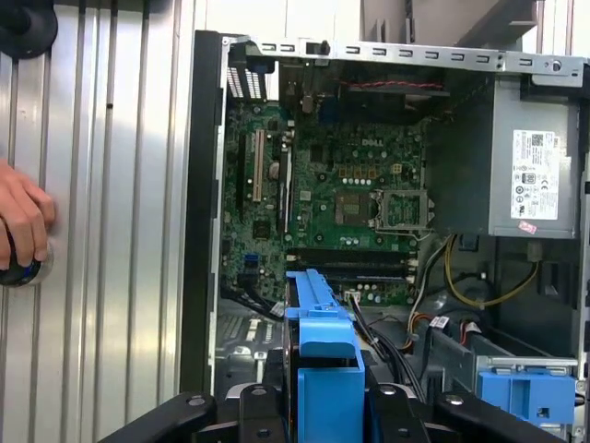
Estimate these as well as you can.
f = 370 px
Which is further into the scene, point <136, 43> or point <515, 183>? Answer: point <136, 43>
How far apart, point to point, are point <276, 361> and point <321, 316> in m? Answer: 0.030m
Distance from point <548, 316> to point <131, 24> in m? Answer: 0.592m
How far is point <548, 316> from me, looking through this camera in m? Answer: 0.367m
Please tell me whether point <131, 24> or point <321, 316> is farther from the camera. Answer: point <131, 24>
